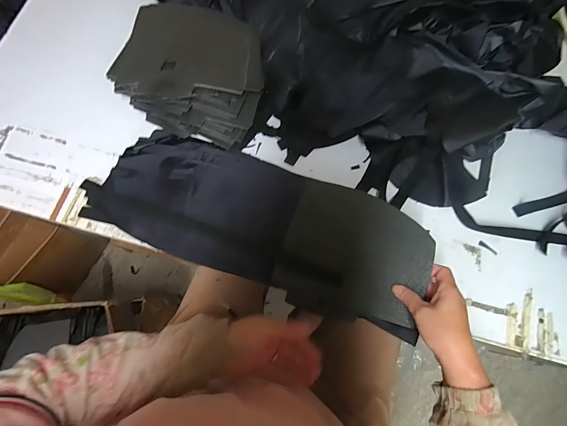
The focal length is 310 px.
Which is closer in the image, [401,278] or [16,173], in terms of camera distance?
[401,278]

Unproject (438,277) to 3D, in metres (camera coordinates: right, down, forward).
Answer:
(0.210, 0.087, 0.419)

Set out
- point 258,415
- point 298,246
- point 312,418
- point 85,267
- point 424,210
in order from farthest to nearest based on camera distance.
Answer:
point 85,267 → point 424,210 → point 298,246 → point 312,418 → point 258,415

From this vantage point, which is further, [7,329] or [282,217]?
[7,329]

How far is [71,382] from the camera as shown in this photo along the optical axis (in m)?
0.31

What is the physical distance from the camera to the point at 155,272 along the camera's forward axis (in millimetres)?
1213

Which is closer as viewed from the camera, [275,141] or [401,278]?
[401,278]

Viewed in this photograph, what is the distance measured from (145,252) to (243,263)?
88.1cm

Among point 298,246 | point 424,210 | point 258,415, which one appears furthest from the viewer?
point 424,210

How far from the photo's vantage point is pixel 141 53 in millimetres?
528

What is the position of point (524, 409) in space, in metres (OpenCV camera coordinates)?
(0.869, 0.710, 1.117)

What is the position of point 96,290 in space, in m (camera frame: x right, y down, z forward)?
(-0.724, 0.298, 1.198)

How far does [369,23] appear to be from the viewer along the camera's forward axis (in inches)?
22.11

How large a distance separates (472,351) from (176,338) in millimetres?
345

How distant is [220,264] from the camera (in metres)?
0.51

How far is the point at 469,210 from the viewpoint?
54.6 cm

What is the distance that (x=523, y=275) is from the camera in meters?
0.52

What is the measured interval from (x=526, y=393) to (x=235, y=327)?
129.6cm

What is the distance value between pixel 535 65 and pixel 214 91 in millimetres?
656

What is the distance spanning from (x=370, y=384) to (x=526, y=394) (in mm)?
1029

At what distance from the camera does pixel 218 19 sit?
533 mm

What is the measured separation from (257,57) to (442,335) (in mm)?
513

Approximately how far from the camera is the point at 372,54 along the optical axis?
0.56 metres
